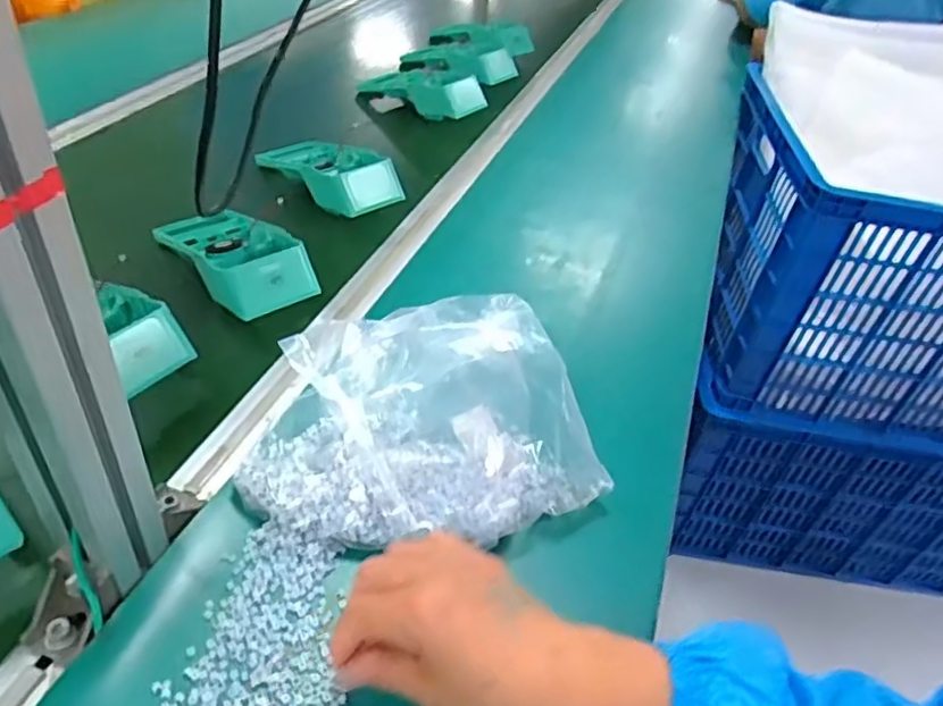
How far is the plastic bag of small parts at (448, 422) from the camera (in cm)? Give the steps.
Edges: (236, 482), (613, 484)
True size ≈ 25.5 cm
Size in the image = sqrt((613 - 236)^2 + (484 - 482)^2) = 377 px
Focal length ≈ 690 px
Distance from the camera = focal length * true size / size in the image = 690 * 25.5 / 377 = 46.7 cm
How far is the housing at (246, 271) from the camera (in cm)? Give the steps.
Edges: (152, 231), (320, 293)
True size ≈ 16.5 cm
Size in the image = sqrt((320 - 152)^2 + (293 - 231)^2) = 179 px
Distance from the camera = focal length * true size / size in the image = 690 * 16.5 / 179 = 63.6 cm
